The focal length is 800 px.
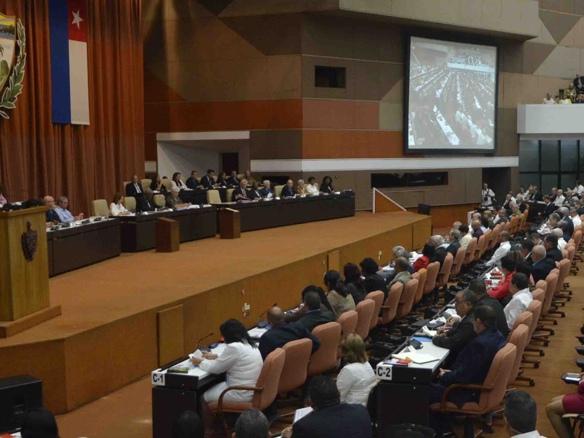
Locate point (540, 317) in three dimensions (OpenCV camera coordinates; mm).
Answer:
(3119, 1228, 9891)

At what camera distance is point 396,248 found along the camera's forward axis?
35.7 feet

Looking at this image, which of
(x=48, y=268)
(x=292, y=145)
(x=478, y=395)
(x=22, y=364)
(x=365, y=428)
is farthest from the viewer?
(x=292, y=145)

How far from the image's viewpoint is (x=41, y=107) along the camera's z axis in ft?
53.7

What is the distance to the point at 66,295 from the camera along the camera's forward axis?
382 inches

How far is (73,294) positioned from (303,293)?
314cm

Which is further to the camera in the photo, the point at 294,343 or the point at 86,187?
the point at 86,187

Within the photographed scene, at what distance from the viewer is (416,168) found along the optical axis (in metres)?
23.6

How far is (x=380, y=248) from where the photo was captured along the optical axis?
649 inches

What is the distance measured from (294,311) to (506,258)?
2925 mm

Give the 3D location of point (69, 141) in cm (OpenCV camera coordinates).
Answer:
(-470, -163, 1734)

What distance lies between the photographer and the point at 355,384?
589 cm

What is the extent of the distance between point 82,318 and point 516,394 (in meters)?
5.28

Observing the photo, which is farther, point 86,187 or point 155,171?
point 155,171

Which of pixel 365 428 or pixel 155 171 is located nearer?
pixel 365 428

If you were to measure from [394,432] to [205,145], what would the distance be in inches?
690

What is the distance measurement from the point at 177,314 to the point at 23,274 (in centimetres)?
194

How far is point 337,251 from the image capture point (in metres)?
14.1

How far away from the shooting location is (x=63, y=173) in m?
17.2

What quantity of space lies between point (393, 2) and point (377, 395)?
16841mm

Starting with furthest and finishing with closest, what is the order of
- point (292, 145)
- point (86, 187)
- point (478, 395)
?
point (292, 145) → point (86, 187) → point (478, 395)

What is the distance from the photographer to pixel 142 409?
746cm

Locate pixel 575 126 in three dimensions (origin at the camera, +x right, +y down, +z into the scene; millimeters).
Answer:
(9148, -2980, 25503)
